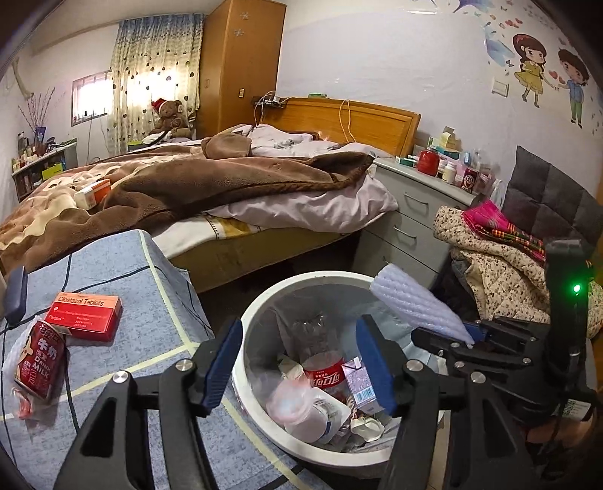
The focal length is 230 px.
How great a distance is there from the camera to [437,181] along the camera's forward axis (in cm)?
65.2

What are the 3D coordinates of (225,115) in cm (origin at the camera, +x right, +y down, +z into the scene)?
(-61.5, -121.4, 161.4)

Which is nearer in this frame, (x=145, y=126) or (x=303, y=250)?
(x=303, y=250)

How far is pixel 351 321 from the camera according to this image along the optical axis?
0.318 metres

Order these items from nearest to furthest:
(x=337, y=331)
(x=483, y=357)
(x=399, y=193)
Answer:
1. (x=483, y=357)
2. (x=337, y=331)
3. (x=399, y=193)

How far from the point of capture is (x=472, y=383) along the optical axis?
0.193 feet

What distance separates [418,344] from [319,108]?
159.5 centimetres

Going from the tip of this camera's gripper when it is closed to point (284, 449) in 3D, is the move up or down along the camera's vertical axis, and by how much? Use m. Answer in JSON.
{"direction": "down", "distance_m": 0.112}

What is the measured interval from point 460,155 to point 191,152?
1.450m

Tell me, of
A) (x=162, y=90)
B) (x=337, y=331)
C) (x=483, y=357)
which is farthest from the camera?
(x=162, y=90)

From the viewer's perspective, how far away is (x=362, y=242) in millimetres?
961

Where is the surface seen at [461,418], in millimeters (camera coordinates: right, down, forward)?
(57, 55, 52)

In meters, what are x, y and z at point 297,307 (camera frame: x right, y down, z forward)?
(-0.002, 0.061, 0.298)

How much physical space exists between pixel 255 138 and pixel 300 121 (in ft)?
1.228

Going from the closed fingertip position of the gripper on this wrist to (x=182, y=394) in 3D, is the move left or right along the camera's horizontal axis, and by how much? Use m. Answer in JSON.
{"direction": "left", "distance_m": 0.037}

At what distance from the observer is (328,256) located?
3.884 ft

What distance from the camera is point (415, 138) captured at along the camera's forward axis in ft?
3.295

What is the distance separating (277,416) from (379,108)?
1.357 metres

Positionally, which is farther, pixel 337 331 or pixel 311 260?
pixel 311 260

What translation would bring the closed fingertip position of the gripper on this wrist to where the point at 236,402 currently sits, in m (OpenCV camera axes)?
(-0.052, 0.086, 0.035)

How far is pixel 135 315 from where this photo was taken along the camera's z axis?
21.4cm

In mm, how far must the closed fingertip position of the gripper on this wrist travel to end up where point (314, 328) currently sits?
161

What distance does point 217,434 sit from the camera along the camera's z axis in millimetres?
137

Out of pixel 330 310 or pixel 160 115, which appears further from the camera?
pixel 160 115

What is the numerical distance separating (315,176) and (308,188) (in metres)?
0.079

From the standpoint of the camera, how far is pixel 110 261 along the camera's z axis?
10.94 inches

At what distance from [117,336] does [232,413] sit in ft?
0.503
